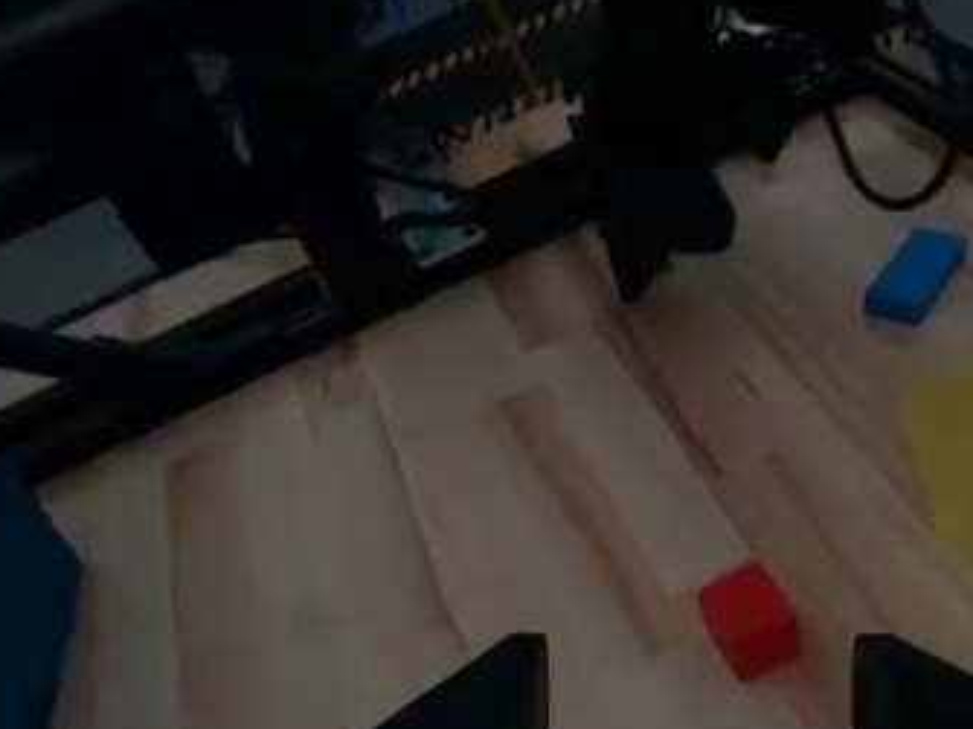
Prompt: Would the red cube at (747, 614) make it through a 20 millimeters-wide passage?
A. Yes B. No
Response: B. No

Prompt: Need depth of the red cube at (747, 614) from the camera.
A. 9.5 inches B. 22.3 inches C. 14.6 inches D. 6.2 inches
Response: C. 14.6 inches

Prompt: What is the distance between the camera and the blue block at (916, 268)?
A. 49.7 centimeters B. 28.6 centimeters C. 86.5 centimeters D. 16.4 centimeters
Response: A. 49.7 centimeters

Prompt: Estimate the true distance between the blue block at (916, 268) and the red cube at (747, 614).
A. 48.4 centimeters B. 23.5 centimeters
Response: B. 23.5 centimeters

